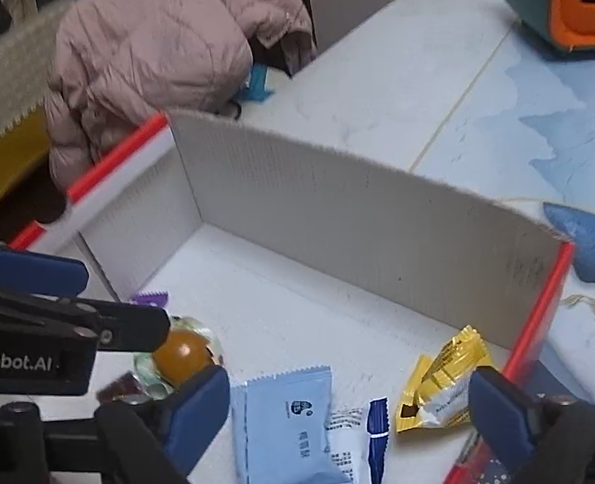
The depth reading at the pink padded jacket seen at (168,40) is 91.0 centimeters.
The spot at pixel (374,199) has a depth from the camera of 29.3 centimeters.
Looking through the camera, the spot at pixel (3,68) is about 147.3 centimeters away.
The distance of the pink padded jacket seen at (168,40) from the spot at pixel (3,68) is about 93.4 centimeters.
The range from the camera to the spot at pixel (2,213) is 166.5 centimeters.
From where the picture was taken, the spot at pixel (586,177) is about 39.4 centimeters away.
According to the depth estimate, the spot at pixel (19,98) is 156.6 centimeters from the camera.
